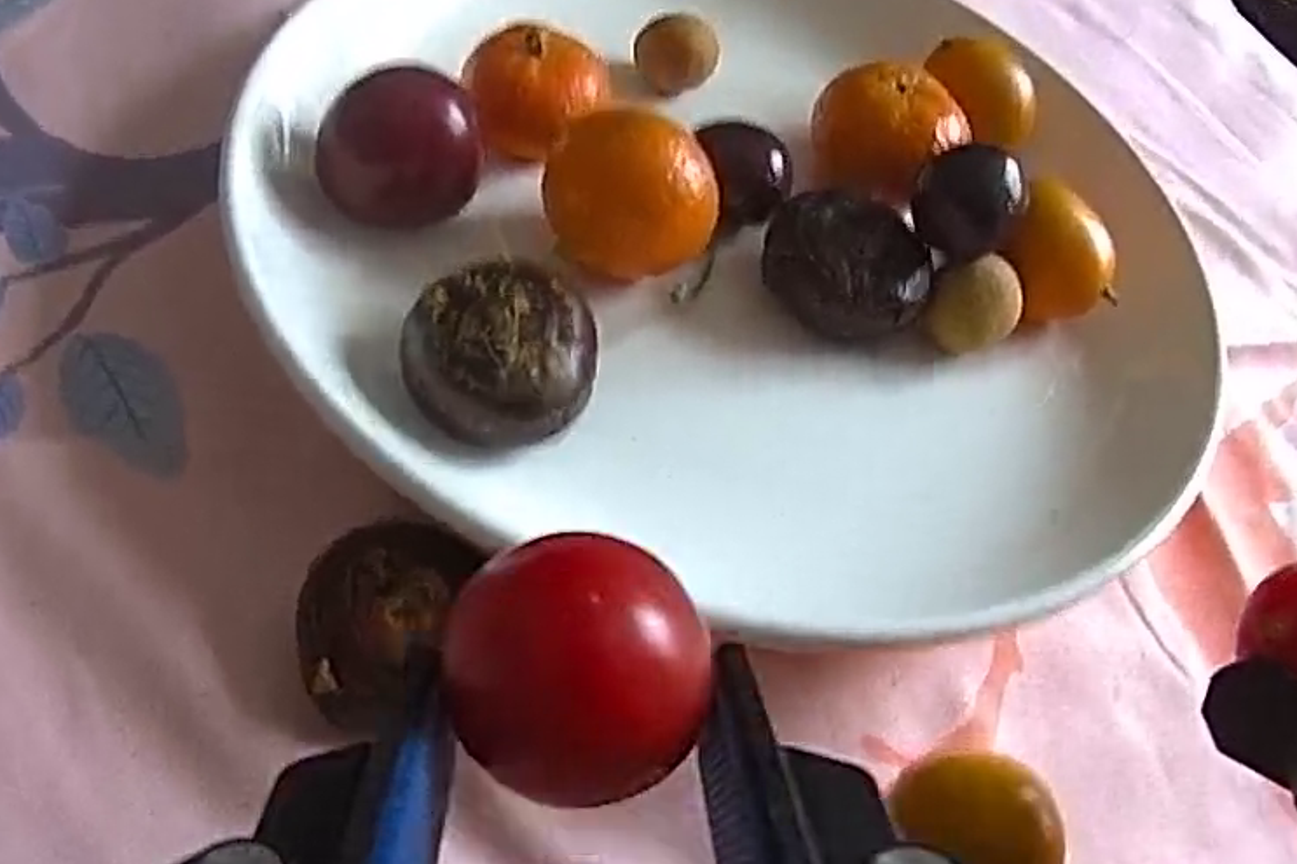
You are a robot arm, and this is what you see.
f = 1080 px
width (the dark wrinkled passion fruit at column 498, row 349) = 3.9 cm
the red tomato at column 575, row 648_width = 2.8 cm
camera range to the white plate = 23.1 cm
